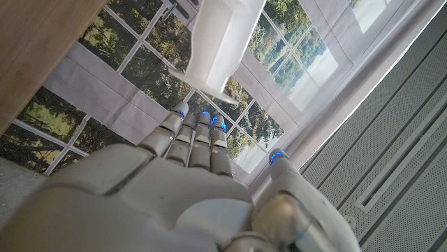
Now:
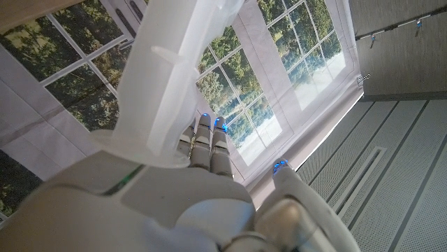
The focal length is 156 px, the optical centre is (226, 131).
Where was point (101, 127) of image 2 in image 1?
[167, 99]
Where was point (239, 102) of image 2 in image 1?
[284, 43]
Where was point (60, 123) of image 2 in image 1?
[138, 102]
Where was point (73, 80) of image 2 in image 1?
[137, 62]
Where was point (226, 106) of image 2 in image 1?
[271, 52]
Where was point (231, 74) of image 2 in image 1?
[272, 12]
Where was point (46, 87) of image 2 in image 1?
[121, 74]
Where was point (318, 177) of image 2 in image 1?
[381, 114]
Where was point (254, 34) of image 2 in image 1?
out of view
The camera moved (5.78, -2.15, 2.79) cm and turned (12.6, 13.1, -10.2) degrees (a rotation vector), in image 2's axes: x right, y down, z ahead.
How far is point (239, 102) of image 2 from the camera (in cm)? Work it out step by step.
Same point in image 1: (284, 43)
Lens distortion: small, but non-square pixels can throw off triangulation
Depth ≈ 62.3 cm
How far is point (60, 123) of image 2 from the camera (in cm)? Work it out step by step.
Same point in image 1: (138, 102)
Lens distortion: small
Without the rotation = (138, 102) rotated by (-12.6, -13.1, 10.2) degrees = (92, 114)
Shift in x = 92 - 60 = 32 px
Pixels from centre = 92 - 226 = -134 px
Depth = (focal length × move right - pixels from centre × move ahead) / shift = (156 × 5.78 - (-134) × 2.79) / 32 = (901.68 - (-373.86)) / 32 = 1275.54 / 32 = 39.9 cm
